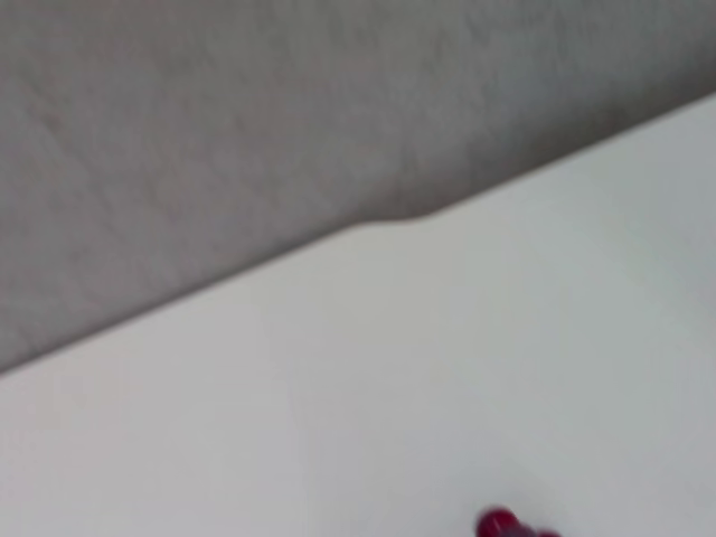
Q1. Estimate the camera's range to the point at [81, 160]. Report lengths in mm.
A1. Roughly 407 millimetres.

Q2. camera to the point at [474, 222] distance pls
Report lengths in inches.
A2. Roughly 16.7 inches.

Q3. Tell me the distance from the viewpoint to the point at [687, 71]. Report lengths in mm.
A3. Roughly 501 millimetres.

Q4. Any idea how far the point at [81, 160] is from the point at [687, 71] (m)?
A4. Roughly 0.423 metres.

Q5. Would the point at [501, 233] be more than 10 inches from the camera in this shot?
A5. Yes.

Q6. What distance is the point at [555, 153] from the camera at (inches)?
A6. Roughly 20.1 inches.

